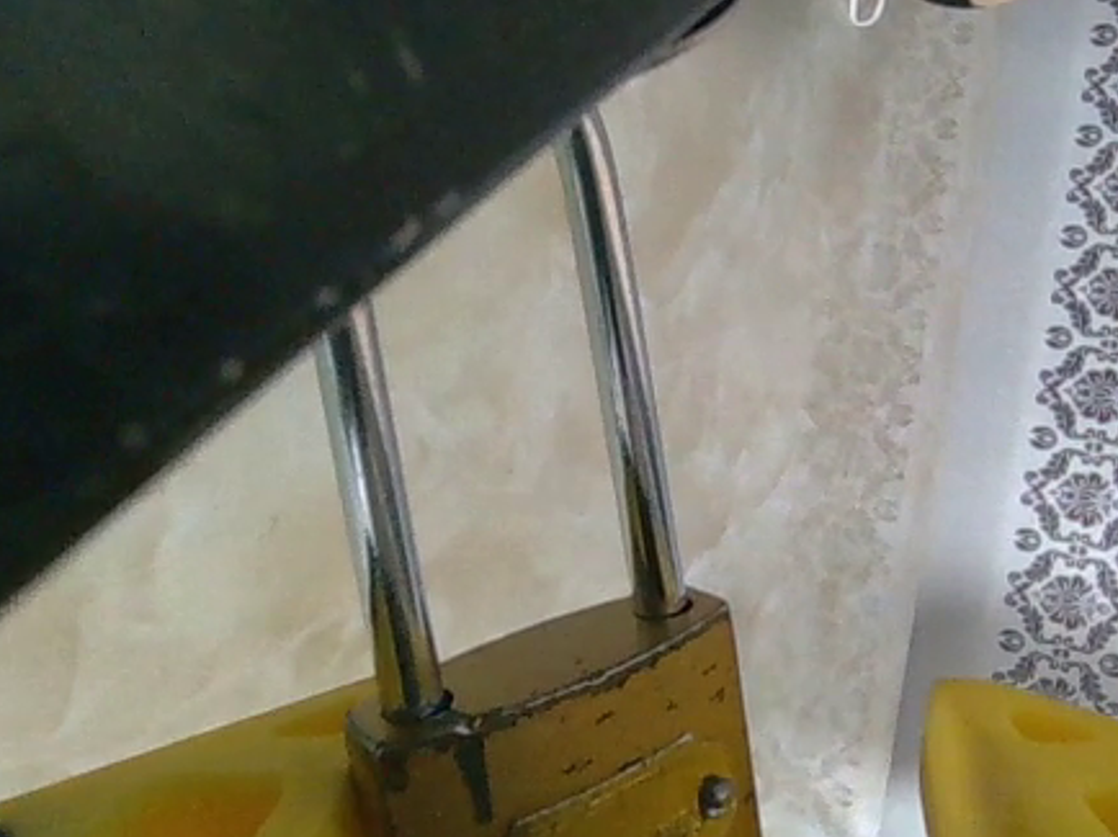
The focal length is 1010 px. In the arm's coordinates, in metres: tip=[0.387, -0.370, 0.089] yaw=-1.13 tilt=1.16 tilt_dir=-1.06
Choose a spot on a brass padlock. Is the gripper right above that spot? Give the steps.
Brass padlock: pixel (557, 784)
Where the gripper would land: (145, 538)
Offset right in the picture ≈ -0.019 m, ignoring height (the point only appears right of the landing spot because of the viewpoint)
Offset up in the picture ≈ 0.008 m, ignoring height (the point only appears below the landing spot because of the viewpoint)
Picture right, in the arm's axes = (cos(yaw), sin(yaw)) = (cos(-1.13), sin(-1.13)) = (0.427, -0.904)
Picture up, in the arm's axes = (-sin(yaw), cos(yaw)) = (0.904, 0.427)
Move = offset right × picture right + offset up × picture up = -0.019 × (0.427, -0.904) + 0.008 × (0.904, 0.427) = (-0.001, 0.021) m
New position = tip + move = (0.387, -0.370) + (-0.001, 0.021) = (0.386, -0.349) m
Distance to move = √((-0.001)² + 0.021²) = 0.021 m
Lined up (within 0.02 m)? 0.021 ≥ 0.02, so no
